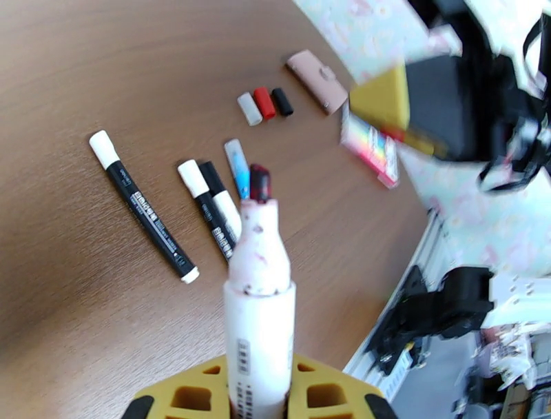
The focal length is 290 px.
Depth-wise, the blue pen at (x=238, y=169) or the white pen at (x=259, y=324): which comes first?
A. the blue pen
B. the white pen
B. the white pen
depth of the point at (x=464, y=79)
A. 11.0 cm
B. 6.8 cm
A. 11.0 cm
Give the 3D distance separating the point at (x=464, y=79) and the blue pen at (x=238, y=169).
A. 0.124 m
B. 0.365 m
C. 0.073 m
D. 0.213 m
D. 0.213 m
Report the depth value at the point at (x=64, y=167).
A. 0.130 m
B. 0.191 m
B. 0.191 m
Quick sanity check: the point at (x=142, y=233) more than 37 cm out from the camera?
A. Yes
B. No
B. No
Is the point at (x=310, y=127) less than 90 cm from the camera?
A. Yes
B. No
A. Yes
